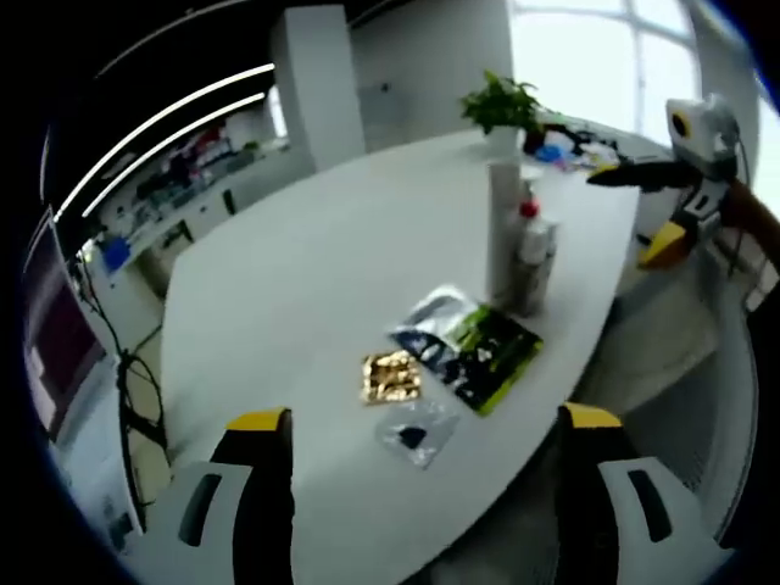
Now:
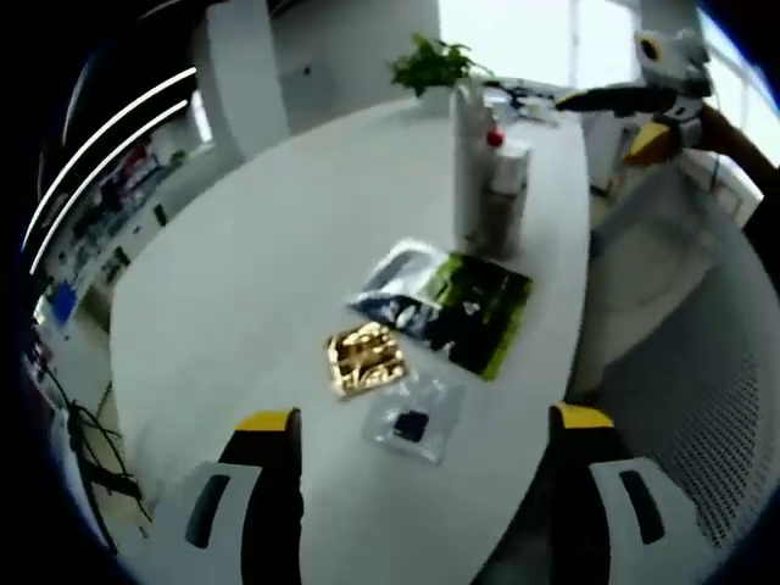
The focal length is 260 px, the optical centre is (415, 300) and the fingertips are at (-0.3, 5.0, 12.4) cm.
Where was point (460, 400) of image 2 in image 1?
[454, 426]
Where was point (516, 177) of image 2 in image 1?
[540, 250]
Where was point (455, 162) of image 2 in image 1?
[489, 228]
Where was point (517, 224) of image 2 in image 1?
[541, 287]
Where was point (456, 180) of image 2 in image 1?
[489, 245]
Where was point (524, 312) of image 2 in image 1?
[528, 367]
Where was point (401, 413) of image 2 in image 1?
[407, 426]
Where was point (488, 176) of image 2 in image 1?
[516, 246]
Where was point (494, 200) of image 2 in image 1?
[519, 268]
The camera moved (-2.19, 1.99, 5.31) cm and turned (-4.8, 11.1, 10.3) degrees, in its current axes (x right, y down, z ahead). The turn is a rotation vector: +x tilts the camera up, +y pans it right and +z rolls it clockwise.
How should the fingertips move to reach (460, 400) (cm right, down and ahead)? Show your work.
Match in image 1: (454, 426)
Lens distortion: too large to triangulate
Depth by eye ≈ 18.3 cm
Right of the camera ≈ 3.3 cm
Down from the camera ≈ 7.5 cm
From the fingertips = (right, down, depth) - fingertips = (3.3, 7.5, 18.3) - (-0.3, 5.0, 12.4) = (3.6, 2.5, 5.9) cm
Between the fingers? no
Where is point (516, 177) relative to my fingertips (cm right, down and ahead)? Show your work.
Match in image 1: (540, 250)
Lens distortion: significant, but it mostly cancels in the depth
Without the rotation = (540, 250) rotated by (4.8, -11.1, -10.3) degrees = (473, 215)
Disparity in x = 473 - 516 = -43 px
Pixels from centre = 473 - 415 = 58 px
Depth = (focal length × move right - pixels from centre × move ahead) / disparity = (260 × (-2.19) - 58 × 5.31) / (-43) = (-569.4 - 307.98) / (-43) = -877.38 / (-43) = 20.4 cm
Right of the camera ≈ 9.1 cm
Down from the camera ≈ -11.1 cm
From the fingertips = (right, down, depth) - fingertips = (9.1, -11.1, 20.4) - (-0.3, 5.0, 12.4) = (9.4, -16.1, 8.0) cm
Between the fingers? no
